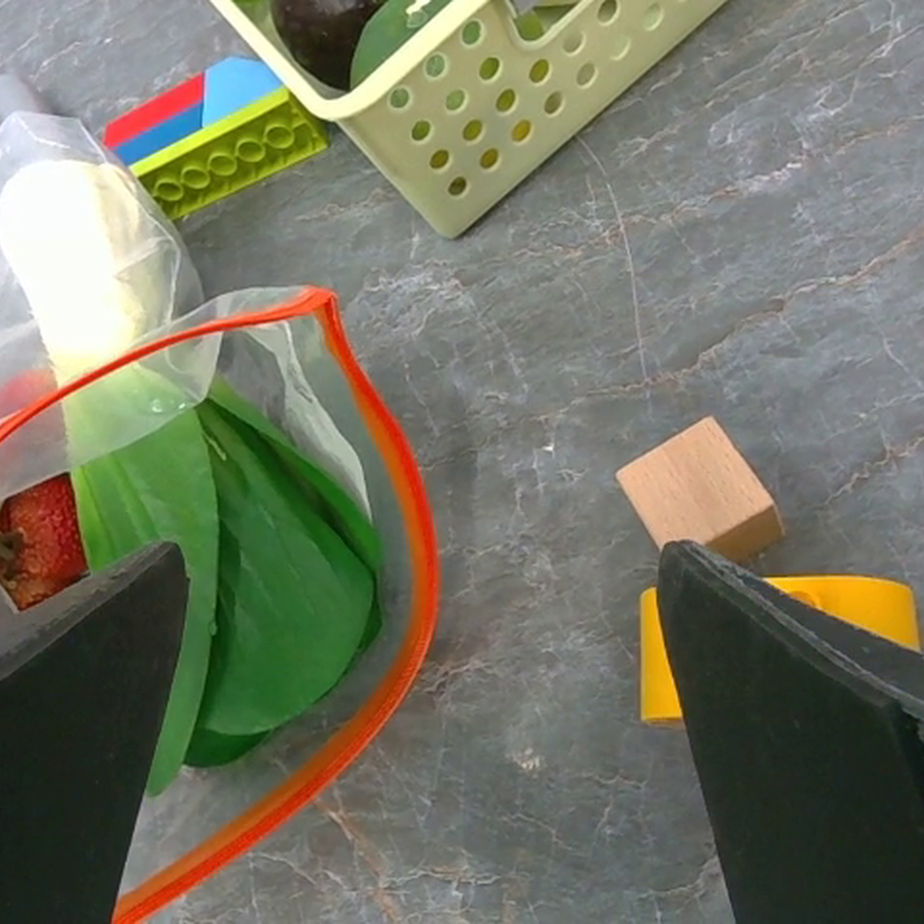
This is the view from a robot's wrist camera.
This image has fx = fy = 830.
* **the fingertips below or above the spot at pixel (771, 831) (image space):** above
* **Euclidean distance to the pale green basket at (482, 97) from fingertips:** 7.3 in
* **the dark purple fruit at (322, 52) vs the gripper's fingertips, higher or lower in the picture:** higher
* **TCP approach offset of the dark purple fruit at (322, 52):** 10.4 in
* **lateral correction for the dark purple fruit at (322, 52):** left
